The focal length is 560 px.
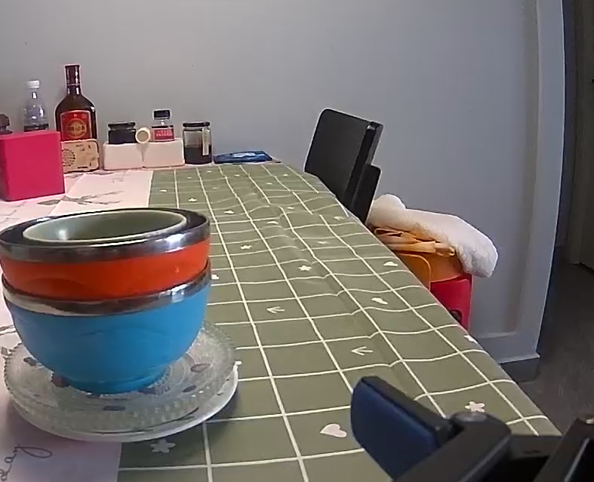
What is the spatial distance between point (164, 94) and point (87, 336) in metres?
1.160

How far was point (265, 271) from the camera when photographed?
615mm

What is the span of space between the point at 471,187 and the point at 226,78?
2.497 feet

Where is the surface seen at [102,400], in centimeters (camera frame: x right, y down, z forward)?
(-11.3, 9.5, 31.3)

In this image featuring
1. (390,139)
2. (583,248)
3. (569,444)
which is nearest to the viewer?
(569,444)

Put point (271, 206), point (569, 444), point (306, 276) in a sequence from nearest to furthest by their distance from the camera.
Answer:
point (569, 444)
point (306, 276)
point (271, 206)

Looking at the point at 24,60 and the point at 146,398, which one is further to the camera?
the point at 24,60

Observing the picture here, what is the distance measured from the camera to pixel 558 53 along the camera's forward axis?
153.8 cm

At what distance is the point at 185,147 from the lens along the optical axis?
52.65 inches

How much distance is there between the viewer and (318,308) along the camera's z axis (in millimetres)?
520

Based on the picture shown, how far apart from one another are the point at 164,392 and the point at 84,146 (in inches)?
41.86

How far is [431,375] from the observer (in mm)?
403

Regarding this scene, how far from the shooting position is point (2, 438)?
0.299 metres

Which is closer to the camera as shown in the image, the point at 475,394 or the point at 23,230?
the point at 23,230

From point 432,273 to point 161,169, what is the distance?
2.137 ft

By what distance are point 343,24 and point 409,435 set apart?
143.4 cm

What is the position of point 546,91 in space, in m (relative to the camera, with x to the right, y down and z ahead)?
(0.776, -0.438, 1.562)

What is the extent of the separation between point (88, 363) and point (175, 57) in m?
1.177

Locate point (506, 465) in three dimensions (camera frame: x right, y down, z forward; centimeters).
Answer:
(3.7, 3.7, 8.7)

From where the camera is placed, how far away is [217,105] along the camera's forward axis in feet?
4.549

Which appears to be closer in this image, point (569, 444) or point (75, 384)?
point (569, 444)

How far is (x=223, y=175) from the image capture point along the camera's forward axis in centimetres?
117.6

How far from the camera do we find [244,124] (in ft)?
4.635
